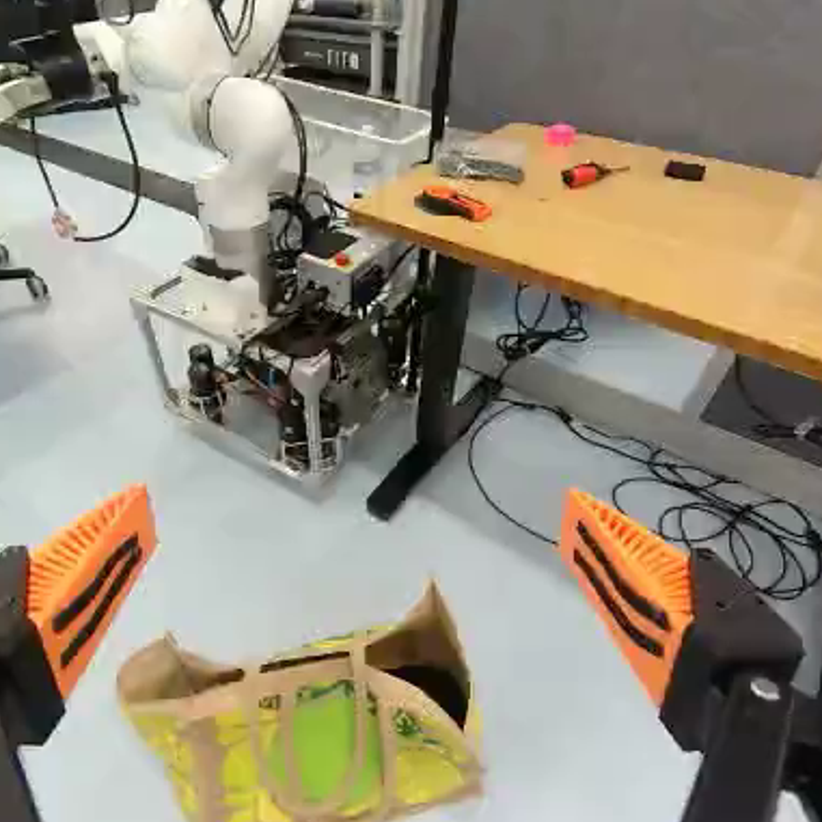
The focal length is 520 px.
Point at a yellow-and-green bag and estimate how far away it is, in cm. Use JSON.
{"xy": [333, 745], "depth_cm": 75.2}
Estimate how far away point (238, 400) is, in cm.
141.5
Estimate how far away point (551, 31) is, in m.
1.06
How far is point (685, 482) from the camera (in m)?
1.30
